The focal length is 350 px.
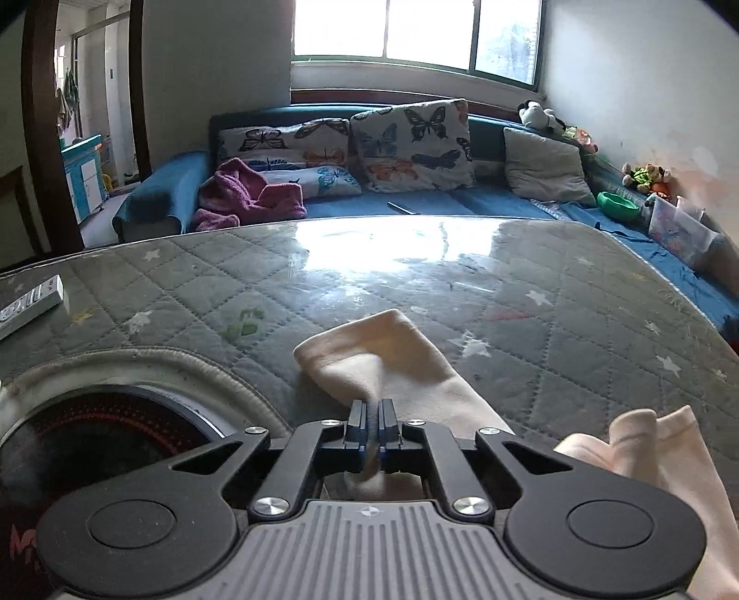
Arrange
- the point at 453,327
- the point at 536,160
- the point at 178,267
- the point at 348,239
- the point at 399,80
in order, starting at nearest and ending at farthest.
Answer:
the point at 453,327 < the point at 178,267 < the point at 348,239 < the point at 536,160 < the point at 399,80

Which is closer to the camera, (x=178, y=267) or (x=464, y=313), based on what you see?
(x=464, y=313)

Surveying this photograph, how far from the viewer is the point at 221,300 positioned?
253mm

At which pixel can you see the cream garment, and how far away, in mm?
(407, 364), 200 mm

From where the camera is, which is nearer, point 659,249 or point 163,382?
point 163,382

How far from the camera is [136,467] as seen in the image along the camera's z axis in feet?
0.465

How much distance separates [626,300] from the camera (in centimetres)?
28.8

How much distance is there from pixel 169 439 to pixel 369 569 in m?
0.160

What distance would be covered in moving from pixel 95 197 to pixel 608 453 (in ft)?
11.642

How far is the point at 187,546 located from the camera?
45mm

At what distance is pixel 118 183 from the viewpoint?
285.6cm

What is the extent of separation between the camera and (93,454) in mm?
141

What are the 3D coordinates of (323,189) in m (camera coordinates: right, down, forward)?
(-0.196, -0.549, 1.319)

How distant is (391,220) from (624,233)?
1.636 m

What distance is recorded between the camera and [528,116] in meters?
1.736

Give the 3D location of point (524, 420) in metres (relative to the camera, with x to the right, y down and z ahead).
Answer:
(0.089, 0.056, 0.180)

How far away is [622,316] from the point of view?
0.875 feet

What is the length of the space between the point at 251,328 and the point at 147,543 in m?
0.196
